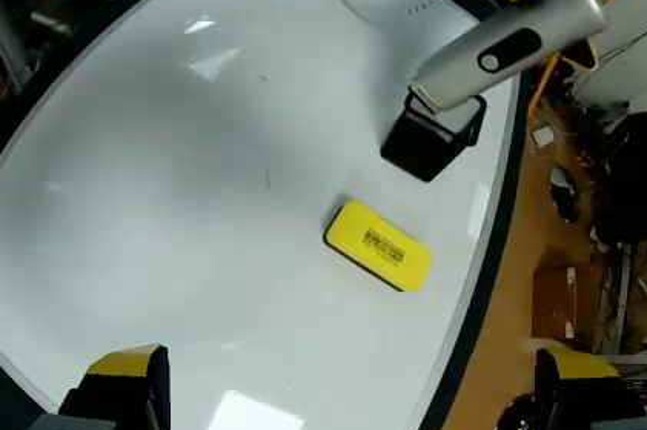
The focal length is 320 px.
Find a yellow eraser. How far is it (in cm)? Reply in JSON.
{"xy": [360, 232], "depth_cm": 31.7}
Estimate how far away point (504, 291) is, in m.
1.386
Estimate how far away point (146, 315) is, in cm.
24.5
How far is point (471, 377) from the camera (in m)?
1.216
